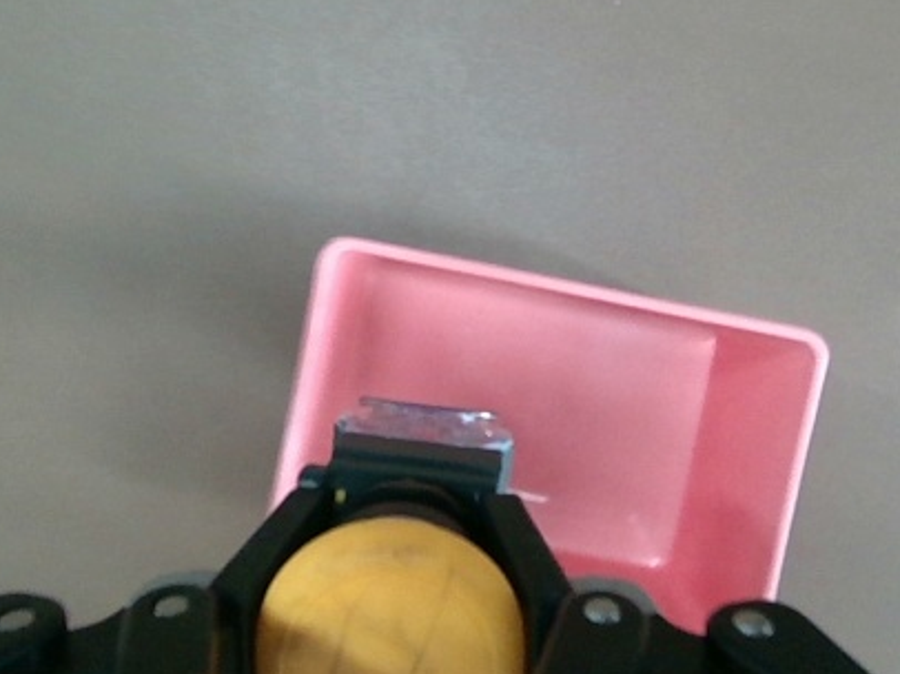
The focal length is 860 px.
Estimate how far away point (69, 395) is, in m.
0.305
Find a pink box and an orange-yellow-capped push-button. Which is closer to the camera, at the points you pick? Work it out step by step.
Pink box: pixel (661, 415), depth ≈ 30.9 cm
Orange-yellow-capped push-button: pixel (389, 641), depth ≈ 11.9 cm
Comparison: 11.9 < 30.9
Closer to the camera: orange-yellow-capped push-button
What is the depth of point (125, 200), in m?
0.303
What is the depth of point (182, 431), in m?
0.306
